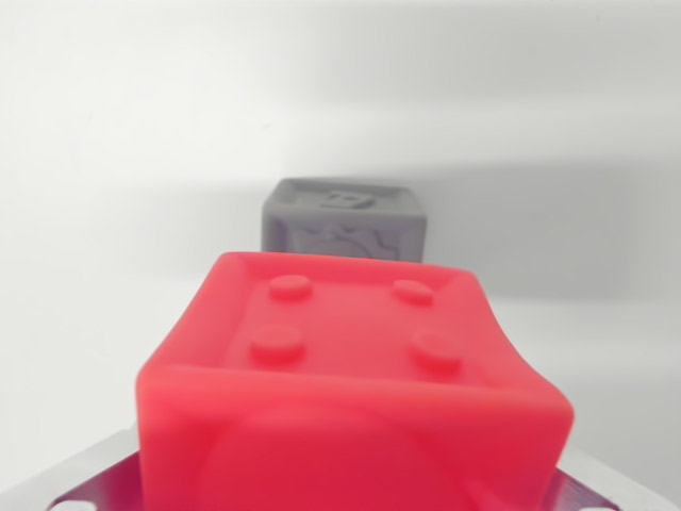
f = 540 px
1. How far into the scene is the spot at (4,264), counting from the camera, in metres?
0.235 m
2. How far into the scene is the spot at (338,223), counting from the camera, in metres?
0.178 m
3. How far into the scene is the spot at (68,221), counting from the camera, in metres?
0.230 m
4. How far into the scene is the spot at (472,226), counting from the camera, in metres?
0.229 m
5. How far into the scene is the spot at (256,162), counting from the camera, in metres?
0.222 m
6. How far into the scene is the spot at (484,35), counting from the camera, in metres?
0.208 m
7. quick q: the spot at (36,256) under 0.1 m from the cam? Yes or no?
No
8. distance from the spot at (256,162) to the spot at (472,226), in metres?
0.095 m
